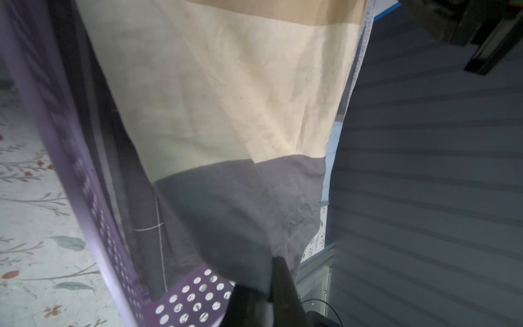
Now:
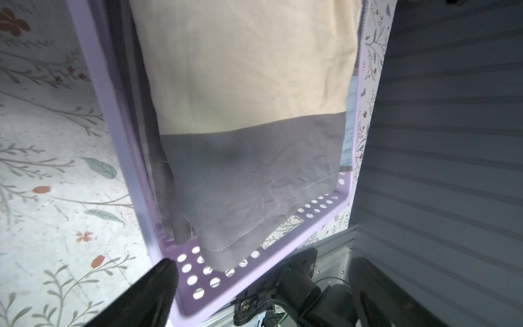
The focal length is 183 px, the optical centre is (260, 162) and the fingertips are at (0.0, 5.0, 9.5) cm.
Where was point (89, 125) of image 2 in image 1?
[58, 207]
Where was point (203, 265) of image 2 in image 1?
[180, 313]
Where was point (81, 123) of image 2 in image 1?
[50, 206]
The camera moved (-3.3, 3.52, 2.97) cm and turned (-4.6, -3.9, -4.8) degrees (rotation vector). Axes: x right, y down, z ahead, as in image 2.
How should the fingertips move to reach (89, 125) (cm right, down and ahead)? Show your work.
Same point in image 1: (58, 207)
Lens distortion: small, but non-square pixels can throw off triangulation
Depth by eye ≈ 14.1 cm
Right of the camera ≈ -13.2 cm
Down from the camera ≈ -2.7 cm
Offset = (right, down, depth) - fingertips = (-13.2, -2.7, 14.1) - (0.0, 5.0, 9.5) = (-13.2, -7.7, 4.6) cm
Between the fingers? no
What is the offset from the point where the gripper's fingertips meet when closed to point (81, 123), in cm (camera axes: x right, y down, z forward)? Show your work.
Same point in image 1: (50, 206)
Lens distortion: small, but non-square pixels can throw off triangulation
Depth by eye ≈ 13.8 cm
Right of the camera = (x - centre x) · depth / focal length = (81 - 260) · 13.8 / 183 = -13.5 cm
Down from the camera = (y - centre y) · depth / focal length = (123 - 162) · 13.8 / 183 = -2.9 cm
Offset = (right, down, depth) - fingertips = (-13.5, -2.9, 13.8) - (0.0, 5.0, 9.5) = (-13.5, -7.9, 4.3) cm
Between the fingers? no
